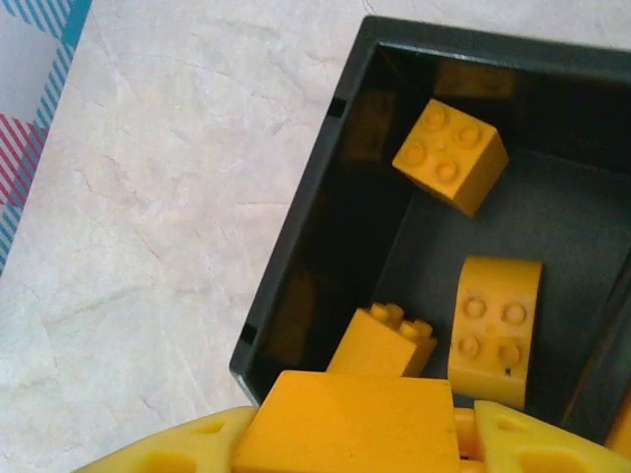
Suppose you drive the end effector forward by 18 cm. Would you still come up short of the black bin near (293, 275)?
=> No
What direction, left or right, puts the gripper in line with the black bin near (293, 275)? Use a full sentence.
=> To reach the black bin near (293, 275), the hand has to go left.
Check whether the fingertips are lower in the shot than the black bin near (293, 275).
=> Yes.
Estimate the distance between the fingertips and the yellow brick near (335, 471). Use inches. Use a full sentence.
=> The yellow brick near (335, 471) lies roughly 1.1 in from the fingertips.
